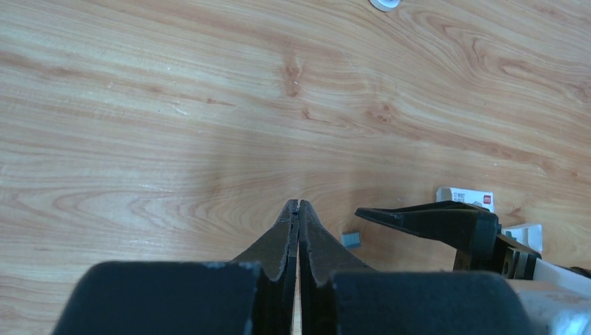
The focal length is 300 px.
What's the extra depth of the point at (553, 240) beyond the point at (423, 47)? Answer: approximately 5.8 centimetres
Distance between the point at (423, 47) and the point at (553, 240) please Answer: approximately 27.3 centimetres
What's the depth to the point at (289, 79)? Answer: approximately 24.4 centimetres
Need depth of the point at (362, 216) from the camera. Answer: approximately 24.0 centimetres
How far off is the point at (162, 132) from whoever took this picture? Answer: approximately 21.2 centimetres
